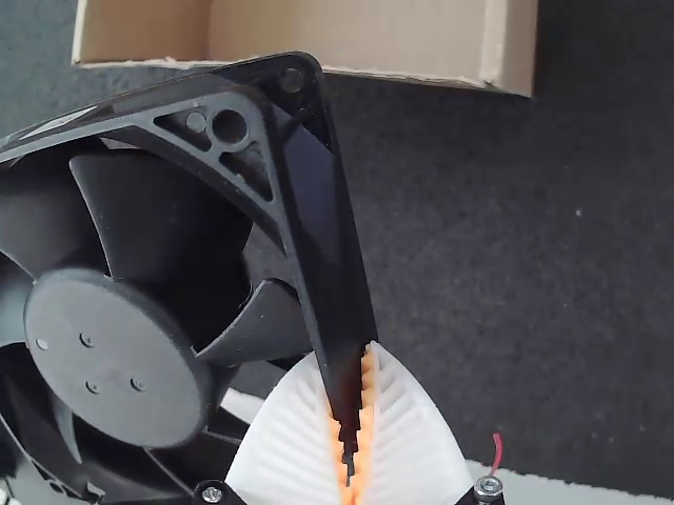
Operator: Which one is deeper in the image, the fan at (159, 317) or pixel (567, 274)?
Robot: pixel (567, 274)
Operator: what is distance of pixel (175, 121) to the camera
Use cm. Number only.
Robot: 9.9
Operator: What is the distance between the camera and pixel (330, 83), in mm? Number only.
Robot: 260
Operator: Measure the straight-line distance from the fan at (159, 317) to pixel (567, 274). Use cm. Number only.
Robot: 18.0
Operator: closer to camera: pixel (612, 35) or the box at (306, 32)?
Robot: pixel (612, 35)
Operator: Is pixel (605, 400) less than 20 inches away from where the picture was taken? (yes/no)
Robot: Yes.
